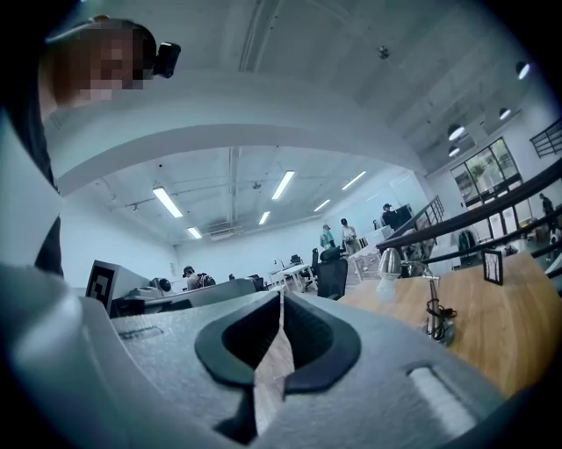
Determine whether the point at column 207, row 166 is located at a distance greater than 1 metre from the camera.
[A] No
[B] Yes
B

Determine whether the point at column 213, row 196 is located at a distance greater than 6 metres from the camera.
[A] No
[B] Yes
A

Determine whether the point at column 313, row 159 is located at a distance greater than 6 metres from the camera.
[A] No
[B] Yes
A

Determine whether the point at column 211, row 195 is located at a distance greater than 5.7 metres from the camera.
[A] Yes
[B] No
B

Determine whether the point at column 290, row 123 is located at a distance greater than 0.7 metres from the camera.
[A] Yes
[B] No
A

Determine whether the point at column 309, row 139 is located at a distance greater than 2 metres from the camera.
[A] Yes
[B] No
B

